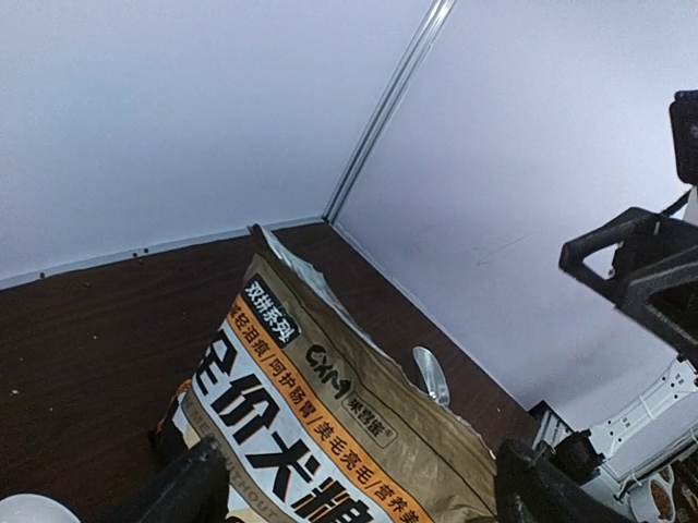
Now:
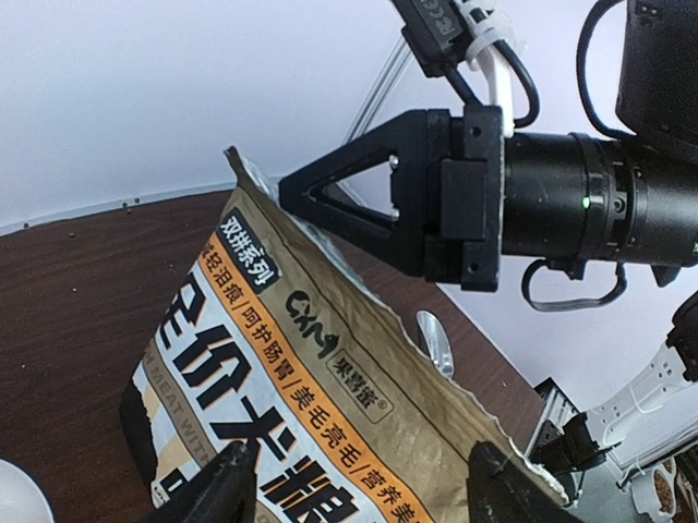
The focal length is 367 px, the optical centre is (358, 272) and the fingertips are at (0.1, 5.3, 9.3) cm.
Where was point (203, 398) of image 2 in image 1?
[238, 435]
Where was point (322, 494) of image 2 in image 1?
[343, 506]
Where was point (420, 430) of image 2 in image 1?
[419, 451]
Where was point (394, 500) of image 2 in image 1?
[401, 508]
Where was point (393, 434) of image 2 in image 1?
[398, 455]
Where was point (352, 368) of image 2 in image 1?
[363, 406]
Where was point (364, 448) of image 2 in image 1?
[376, 468]
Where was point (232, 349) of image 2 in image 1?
[262, 393]
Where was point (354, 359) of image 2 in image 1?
[364, 398]
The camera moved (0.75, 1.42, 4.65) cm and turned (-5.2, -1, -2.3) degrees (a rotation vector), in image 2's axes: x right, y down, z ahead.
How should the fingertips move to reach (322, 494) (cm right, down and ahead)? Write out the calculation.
Same point in image 1: (343, 506)
Lens distortion: too large to triangulate
Depth by eye ≈ 15.7 cm
Right of the camera ≈ -1.8 cm
Down from the camera ≈ 10.8 cm
From the fingertips = (right, down, depth) − fingertips = (-1.8, 10.8, 15.7) − (0.1, 5.3, 9.3) = (-1.9, 5.5, 6.4) cm
Would closing now pinch that exact spot? no
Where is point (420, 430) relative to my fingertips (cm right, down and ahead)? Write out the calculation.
Same point in image 1: (419, 451)
Lens distortion: too large to triangulate
Depth by eye ≈ 15.1 cm
Right of the camera ≈ 2.8 cm
Down from the camera ≈ 7.0 cm
From the fingertips = (right, down, depth) − fingertips = (2.8, 7.0, 15.1) − (0.1, 5.3, 9.3) = (2.7, 1.7, 5.8) cm
Would closing now pinch that exact spot? no
